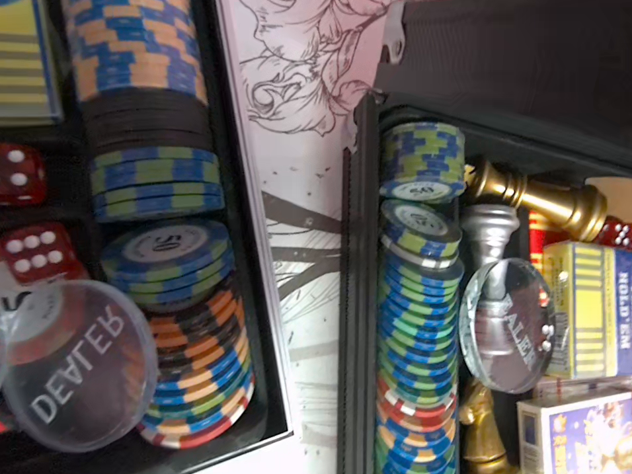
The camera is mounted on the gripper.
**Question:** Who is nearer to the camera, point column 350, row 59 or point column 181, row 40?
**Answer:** Point column 181, row 40.

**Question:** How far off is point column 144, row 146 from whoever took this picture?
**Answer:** About 15.5 cm.

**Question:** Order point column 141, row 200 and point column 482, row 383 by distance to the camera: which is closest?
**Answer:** Point column 141, row 200.

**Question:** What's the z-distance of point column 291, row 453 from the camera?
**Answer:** About 19.4 cm.

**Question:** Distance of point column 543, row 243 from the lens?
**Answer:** About 21.6 cm.

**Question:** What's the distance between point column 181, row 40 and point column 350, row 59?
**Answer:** About 9.1 cm.

